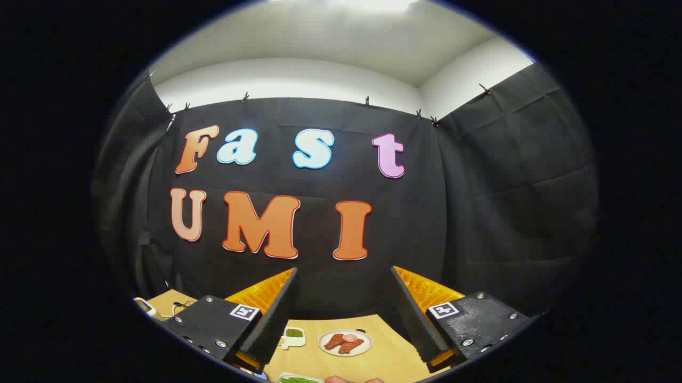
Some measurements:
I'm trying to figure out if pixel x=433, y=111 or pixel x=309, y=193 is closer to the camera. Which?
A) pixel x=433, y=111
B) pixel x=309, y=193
B
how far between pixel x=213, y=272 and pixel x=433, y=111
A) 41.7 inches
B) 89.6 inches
B
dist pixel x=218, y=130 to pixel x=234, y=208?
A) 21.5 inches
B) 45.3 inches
A
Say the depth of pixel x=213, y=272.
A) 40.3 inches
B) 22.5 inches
B
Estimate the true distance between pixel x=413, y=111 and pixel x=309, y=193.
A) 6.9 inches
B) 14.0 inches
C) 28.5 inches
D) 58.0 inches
D
